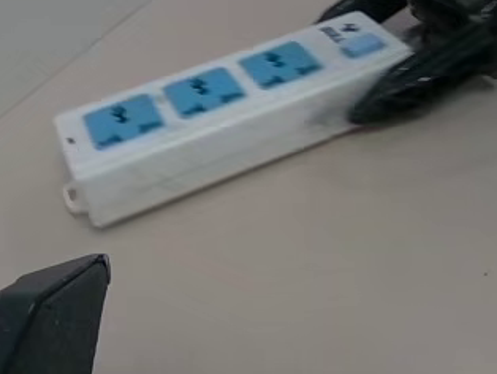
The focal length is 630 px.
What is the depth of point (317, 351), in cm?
24.3
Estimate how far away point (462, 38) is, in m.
0.30
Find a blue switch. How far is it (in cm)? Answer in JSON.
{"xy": [132, 118], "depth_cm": 30.1}
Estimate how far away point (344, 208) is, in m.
0.30
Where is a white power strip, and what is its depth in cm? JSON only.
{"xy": [170, 137], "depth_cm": 28.7}
